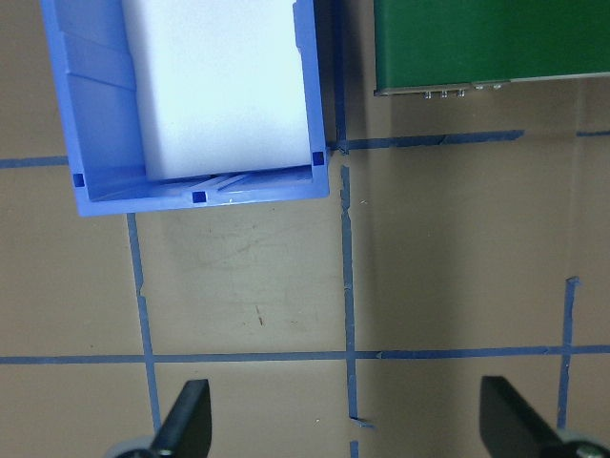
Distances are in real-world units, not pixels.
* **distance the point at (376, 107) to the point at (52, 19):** 29 centimetres
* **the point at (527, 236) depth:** 46 centimetres
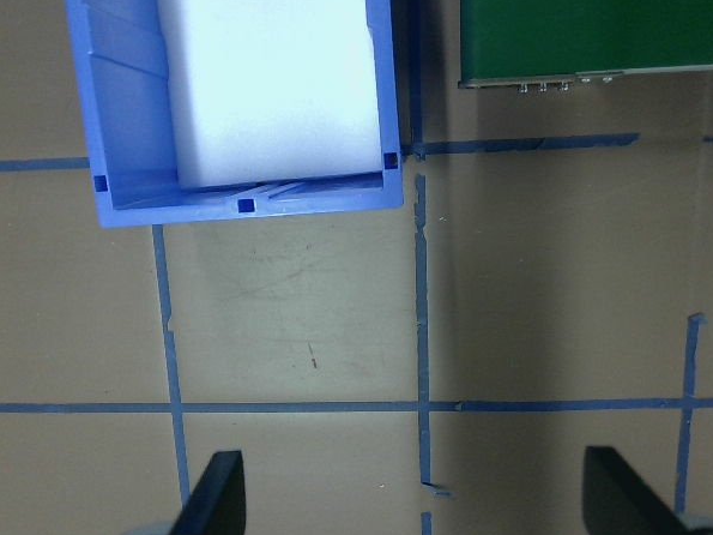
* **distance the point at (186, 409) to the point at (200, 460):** 5 centimetres
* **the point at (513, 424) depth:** 52 centimetres
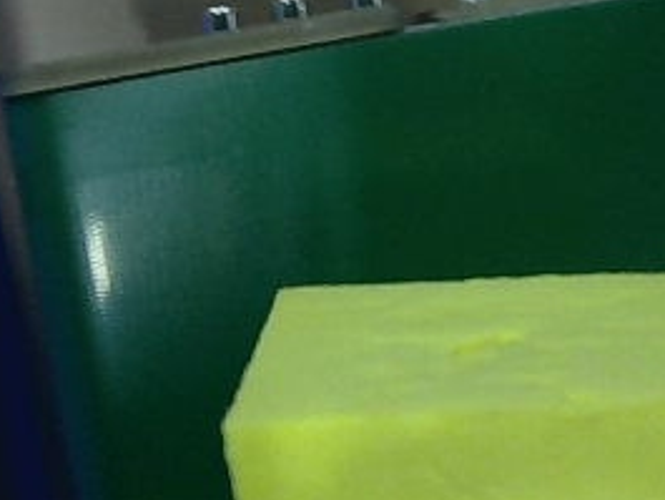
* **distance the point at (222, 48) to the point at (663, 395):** 13 centimetres
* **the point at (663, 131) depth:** 22 centimetres
